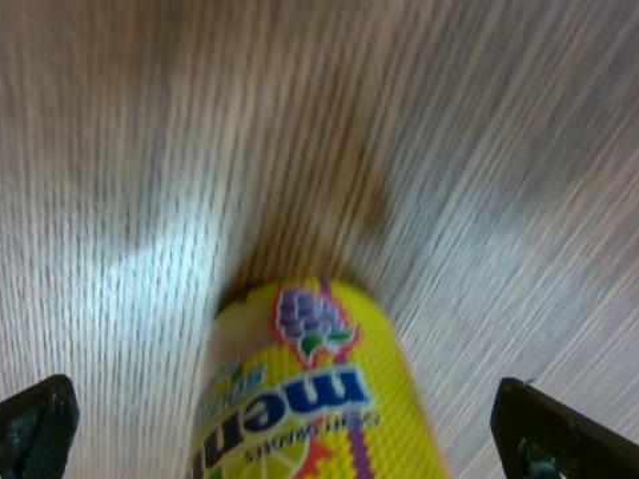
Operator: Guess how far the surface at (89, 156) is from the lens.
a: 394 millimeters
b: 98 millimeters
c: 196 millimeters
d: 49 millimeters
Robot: b
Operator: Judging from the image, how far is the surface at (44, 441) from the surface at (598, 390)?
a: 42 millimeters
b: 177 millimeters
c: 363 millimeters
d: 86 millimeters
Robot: b
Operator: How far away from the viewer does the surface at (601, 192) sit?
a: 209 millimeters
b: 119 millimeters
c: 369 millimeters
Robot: b
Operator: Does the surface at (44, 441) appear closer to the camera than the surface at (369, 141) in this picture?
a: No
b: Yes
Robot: b
